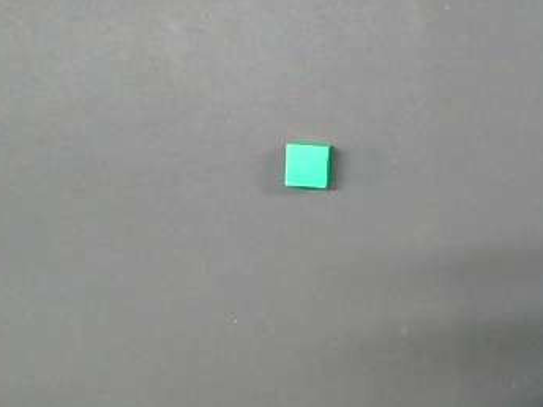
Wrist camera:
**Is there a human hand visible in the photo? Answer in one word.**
No

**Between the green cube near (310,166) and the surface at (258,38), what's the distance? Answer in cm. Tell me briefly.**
12 cm

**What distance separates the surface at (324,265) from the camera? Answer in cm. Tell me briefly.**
I'd say 56 cm.

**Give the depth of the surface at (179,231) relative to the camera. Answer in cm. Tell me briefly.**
The camera is 58 cm from the surface at (179,231).

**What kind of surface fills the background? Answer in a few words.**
A flat, plain grey surface

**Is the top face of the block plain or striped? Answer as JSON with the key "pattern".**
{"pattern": "plain"}

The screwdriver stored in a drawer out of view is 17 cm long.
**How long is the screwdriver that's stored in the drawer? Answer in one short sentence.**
The screwdriver is 17 cm long.

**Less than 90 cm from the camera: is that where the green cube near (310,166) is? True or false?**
true

